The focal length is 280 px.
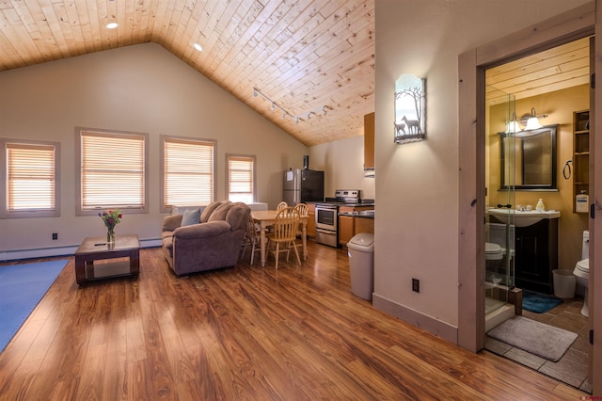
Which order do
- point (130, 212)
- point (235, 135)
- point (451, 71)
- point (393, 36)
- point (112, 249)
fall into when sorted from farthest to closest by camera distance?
point (235, 135) > point (130, 212) > point (112, 249) > point (393, 36) > point (451, 71)

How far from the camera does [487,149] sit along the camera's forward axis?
222 cm

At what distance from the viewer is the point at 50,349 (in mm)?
2014

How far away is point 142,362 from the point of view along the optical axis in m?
1.86

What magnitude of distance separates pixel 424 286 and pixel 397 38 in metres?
2.13

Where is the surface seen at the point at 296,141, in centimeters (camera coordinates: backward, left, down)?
(-736, 11, -155)

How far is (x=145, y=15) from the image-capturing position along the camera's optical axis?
14.5 feet

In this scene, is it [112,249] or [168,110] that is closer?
[112,249]

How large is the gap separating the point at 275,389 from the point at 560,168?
3781 millimetres

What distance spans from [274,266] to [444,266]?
2614mm

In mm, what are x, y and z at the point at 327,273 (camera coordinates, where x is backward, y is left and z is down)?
(-3896, -374, 1017)

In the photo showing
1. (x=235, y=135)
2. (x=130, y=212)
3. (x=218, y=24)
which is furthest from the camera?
(x=235, y=135)

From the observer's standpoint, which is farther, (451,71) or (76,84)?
(76,84)

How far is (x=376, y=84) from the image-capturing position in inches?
104

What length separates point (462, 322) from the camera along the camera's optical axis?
203cm

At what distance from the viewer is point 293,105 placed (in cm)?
580

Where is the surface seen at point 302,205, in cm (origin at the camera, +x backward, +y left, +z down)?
(-482, -2, 9)

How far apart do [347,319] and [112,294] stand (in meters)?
2.62

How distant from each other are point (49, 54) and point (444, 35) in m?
5.76

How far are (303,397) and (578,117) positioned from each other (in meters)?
3.91

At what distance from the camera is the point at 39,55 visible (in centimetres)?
439

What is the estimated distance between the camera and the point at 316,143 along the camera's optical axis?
722cm
